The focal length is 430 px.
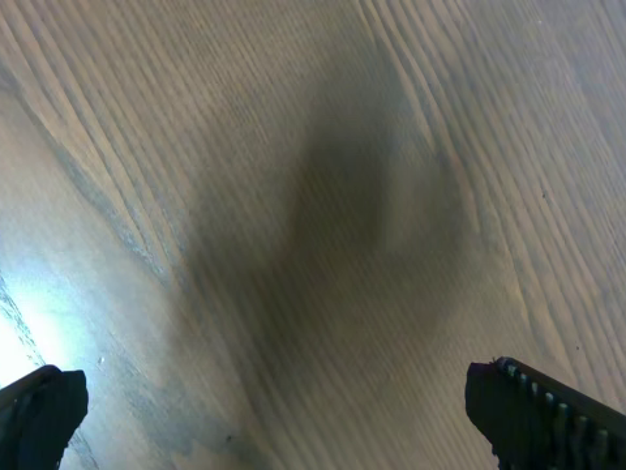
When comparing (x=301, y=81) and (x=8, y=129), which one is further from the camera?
(x=301, y=81)

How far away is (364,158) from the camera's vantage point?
0.847 ft

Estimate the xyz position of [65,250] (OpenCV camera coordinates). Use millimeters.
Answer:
(-120, 7, 195)

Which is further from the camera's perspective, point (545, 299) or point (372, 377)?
point (545, 299)

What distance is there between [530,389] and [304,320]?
6.40 inches

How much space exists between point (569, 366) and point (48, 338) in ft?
1.067

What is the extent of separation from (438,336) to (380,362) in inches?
1.70

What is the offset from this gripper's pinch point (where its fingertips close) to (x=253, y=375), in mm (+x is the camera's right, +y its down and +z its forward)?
(-23, 41, 130)

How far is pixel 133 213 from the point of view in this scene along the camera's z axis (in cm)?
20.8

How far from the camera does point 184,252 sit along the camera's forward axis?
0.216 m

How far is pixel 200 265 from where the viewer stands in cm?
21.8

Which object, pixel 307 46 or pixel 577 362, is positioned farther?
pixel 577 362

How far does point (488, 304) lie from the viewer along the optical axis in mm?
284

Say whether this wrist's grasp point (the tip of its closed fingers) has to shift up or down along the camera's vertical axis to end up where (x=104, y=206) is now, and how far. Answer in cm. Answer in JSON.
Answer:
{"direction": "up", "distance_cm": 4.8}

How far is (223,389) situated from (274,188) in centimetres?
11.1

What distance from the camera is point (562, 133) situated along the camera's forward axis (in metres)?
0.319

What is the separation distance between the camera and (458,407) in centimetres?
27.0

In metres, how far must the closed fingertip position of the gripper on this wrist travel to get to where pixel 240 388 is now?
0.139

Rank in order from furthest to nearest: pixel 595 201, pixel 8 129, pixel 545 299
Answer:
pixel 595 201, pixel 545 299, pixel 8 129

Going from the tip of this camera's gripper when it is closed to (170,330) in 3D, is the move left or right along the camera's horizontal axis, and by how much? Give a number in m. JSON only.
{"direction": "left", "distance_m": 0.064}

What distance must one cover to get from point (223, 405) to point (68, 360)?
80 millimetres

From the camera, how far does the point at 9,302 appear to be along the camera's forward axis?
18.5 centimetres

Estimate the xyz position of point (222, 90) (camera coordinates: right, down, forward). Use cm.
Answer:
(-5.0, -7.9, 22.8)

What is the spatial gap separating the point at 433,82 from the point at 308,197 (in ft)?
0.385

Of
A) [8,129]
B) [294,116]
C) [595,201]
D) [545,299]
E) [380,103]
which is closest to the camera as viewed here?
[8,129]

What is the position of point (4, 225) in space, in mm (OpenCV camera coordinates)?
(-145, -5, 186)

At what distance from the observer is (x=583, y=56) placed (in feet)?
1.091
